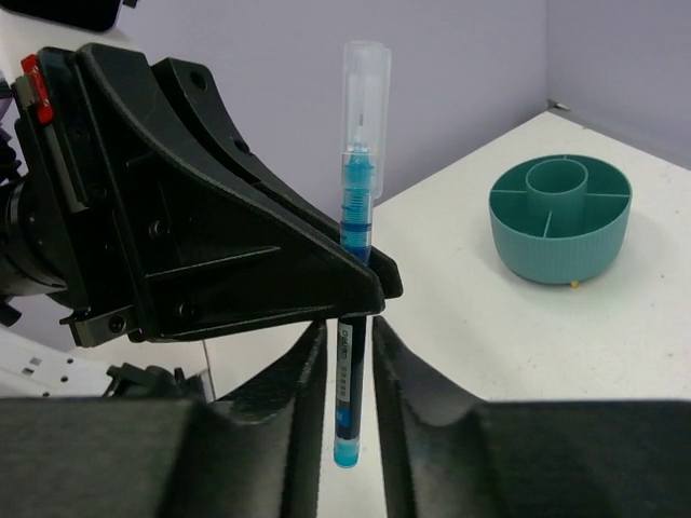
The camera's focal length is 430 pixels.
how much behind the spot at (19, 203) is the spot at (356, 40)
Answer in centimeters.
44.2 cm.

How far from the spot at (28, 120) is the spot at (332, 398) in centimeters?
43.3 cm.

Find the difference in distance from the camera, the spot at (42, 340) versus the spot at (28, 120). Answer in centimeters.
54.0 cm.

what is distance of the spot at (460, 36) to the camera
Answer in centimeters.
66.2 cm.

